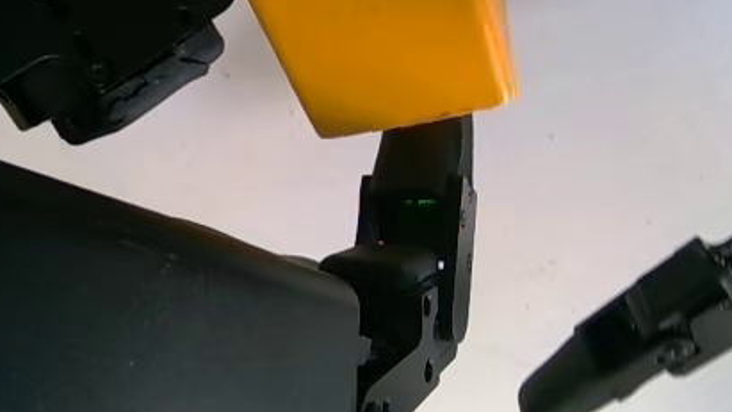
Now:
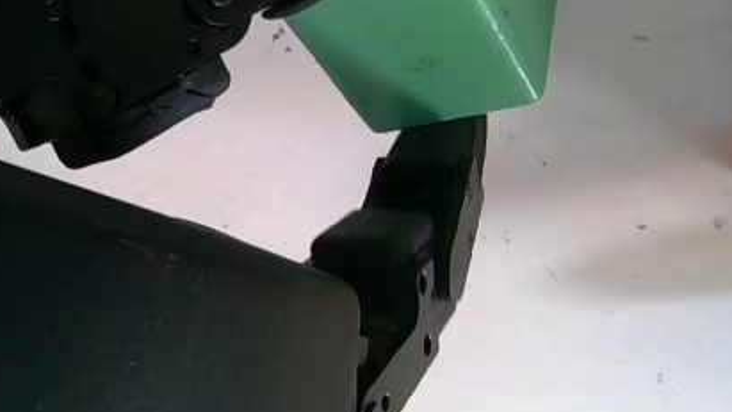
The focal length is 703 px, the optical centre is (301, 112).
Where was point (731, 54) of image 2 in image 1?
out of view
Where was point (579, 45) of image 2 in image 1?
out of view
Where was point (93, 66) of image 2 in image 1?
on the gripper
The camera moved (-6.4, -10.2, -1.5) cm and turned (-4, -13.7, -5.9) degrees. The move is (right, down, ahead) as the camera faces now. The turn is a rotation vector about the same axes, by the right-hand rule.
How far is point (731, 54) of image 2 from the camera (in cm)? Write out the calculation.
Same point in image 1: out of view, so can't triangulate
Estimated depth ~ 18.9 cm
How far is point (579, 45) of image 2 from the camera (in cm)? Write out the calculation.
Same point in image 1: out of view, so can't triangulate
Estimated depth ~ 20.3 cm
